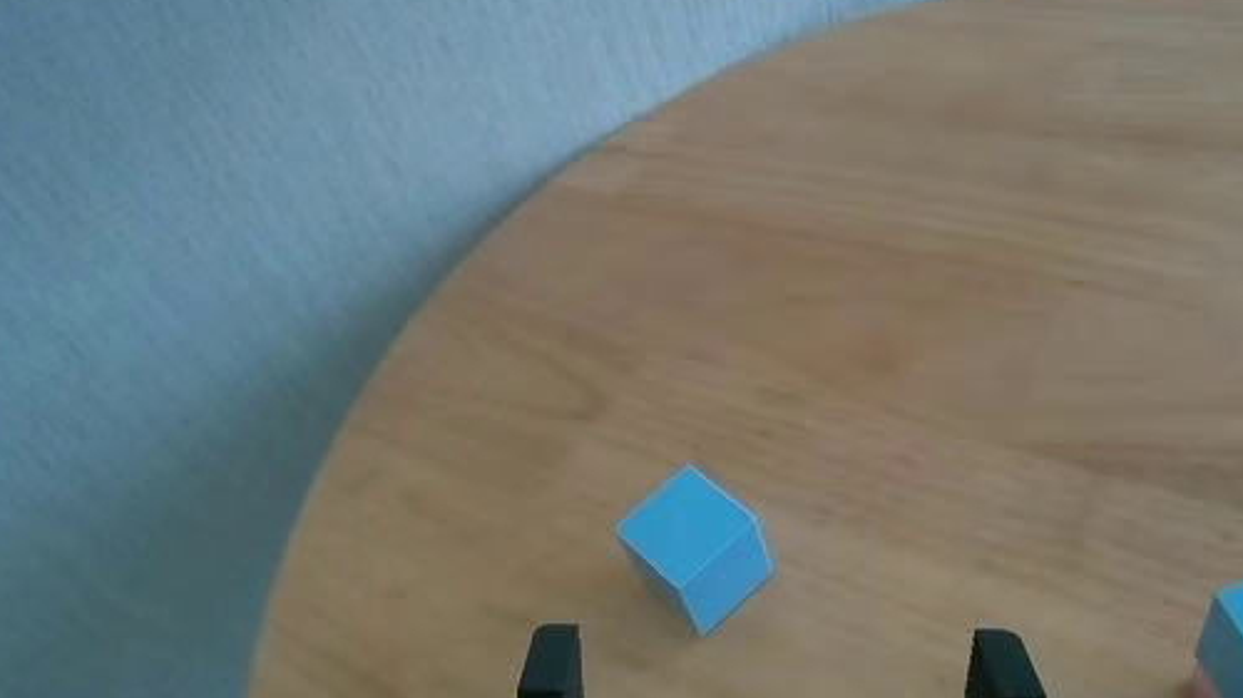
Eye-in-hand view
Prompt: Confirm or deny: the loose blue block is wider than 2 cm. (Y/N)
Response: Y

